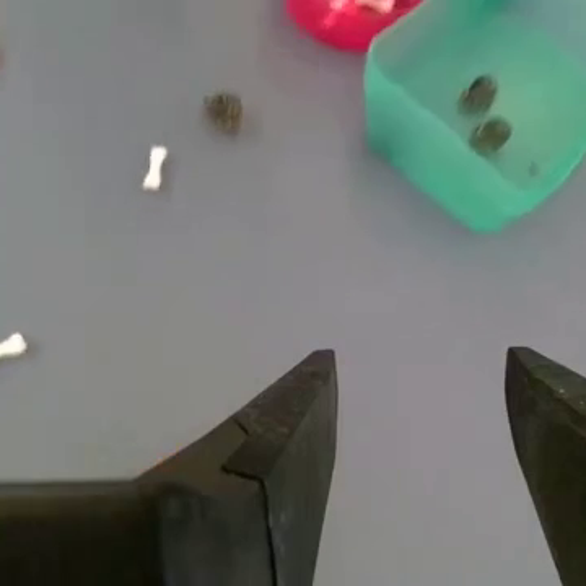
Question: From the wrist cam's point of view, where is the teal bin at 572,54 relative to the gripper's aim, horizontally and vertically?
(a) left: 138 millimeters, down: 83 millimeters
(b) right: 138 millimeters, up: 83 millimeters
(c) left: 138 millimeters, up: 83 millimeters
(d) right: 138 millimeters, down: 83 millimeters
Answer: b

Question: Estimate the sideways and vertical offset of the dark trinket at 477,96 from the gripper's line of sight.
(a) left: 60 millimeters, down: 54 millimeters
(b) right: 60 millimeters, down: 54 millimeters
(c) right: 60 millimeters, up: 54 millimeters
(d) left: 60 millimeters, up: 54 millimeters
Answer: c

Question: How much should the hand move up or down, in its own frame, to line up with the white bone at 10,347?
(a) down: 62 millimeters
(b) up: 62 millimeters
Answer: a

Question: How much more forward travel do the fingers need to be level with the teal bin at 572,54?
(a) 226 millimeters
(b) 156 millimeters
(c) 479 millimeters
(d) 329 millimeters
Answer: d

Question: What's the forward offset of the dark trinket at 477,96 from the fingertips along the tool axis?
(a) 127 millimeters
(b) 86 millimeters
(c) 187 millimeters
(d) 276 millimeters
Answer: d

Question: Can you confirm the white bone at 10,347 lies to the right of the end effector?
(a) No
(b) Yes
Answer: a

